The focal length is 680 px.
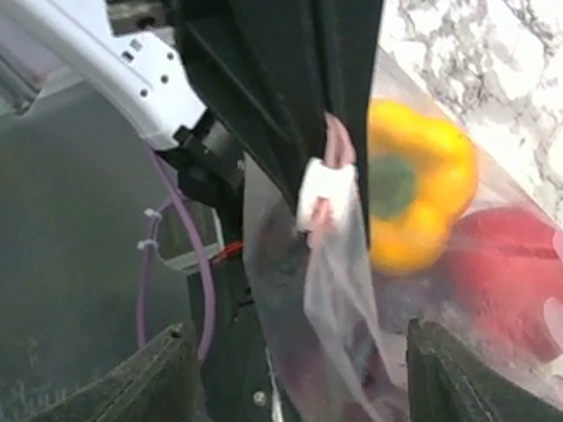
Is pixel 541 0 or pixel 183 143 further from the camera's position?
pixel 541 0

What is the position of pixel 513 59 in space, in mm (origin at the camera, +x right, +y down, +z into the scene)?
(220, -143, 630)

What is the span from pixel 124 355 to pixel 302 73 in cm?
50.1

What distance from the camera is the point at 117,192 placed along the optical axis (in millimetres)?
716

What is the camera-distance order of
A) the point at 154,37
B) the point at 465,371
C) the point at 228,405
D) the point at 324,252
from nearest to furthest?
the point at 465,371 < the point at 324,252 < the point at 154,37 < the point at 228,405

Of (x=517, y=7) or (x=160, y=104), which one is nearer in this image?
(x=160, y=104)

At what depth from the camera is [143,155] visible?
2.386ft

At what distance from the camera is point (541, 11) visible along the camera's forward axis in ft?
2.122

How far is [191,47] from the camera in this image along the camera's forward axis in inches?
7.99

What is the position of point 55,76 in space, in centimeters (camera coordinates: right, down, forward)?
(-26.7, -15.9, 83.3)

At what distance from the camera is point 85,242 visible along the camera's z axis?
699mm

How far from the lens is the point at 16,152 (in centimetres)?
80.6

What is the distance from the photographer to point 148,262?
0.655m

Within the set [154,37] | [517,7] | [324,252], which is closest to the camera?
[324,252]

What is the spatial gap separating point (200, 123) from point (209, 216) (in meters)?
0.156

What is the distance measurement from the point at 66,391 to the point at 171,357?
0.547 meters

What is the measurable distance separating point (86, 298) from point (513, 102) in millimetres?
444

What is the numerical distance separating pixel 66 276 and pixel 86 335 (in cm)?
7.4

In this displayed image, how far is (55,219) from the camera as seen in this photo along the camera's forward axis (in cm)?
72.8

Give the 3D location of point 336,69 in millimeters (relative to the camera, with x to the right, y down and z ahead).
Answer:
(14, -35, 169)

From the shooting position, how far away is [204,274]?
1.995 feet

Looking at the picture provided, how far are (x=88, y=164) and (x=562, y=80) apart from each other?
0.491 meters

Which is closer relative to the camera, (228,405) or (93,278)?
(228,405)
